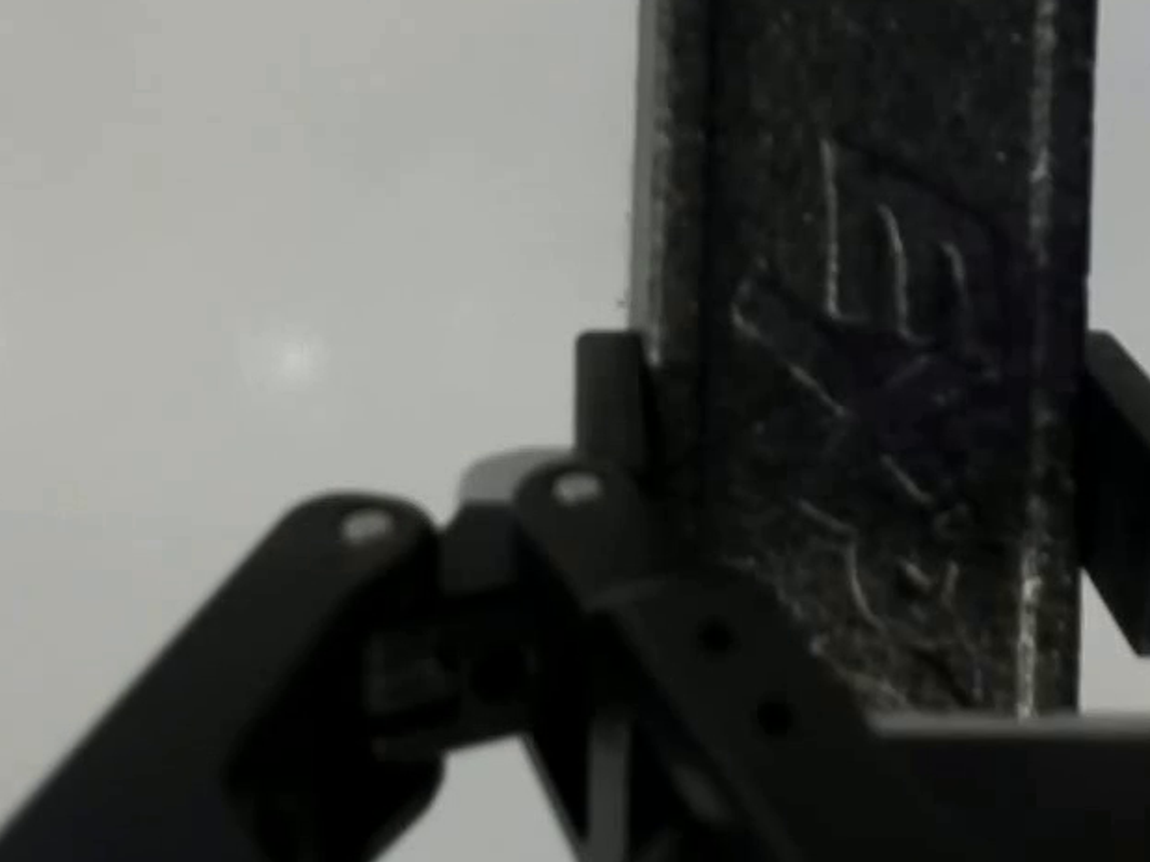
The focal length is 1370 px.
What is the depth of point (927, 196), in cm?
15.2
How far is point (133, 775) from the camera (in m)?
0.09
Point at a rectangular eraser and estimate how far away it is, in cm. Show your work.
Pixel: (879, 285)
Opposite edges: (631, 307), (1085, 319)
Size in pixels = √((1085 − 631)² + (319 − 307)²) = 454 px
Actual size ≈ 5.0 cm
Distance = focal length × actual size / size in pixels = 1370 × 5.0 / 454 = 15.1 cm
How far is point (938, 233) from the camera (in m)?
0.15
